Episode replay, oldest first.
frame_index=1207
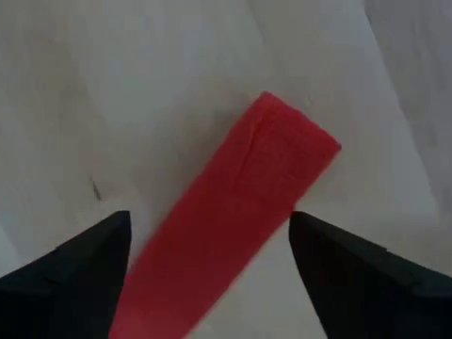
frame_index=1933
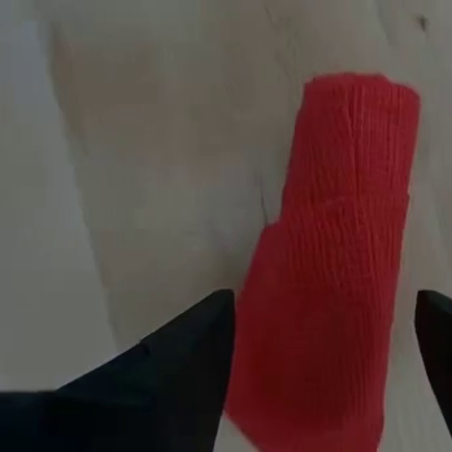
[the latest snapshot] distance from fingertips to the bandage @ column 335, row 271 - 0.011m.
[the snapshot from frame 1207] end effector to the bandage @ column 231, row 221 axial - 0.010m.
